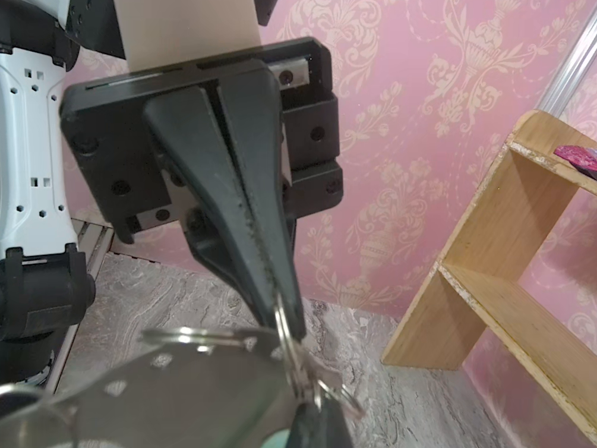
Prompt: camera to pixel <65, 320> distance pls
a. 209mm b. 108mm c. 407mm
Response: c

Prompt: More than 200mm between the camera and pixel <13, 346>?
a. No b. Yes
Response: b

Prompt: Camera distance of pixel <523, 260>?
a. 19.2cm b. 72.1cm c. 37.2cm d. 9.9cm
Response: b

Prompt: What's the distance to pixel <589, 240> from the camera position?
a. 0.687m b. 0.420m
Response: a

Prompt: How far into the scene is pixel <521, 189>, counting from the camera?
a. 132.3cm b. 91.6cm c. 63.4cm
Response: c

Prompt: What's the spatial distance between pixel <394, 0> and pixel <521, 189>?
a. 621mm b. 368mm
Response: b

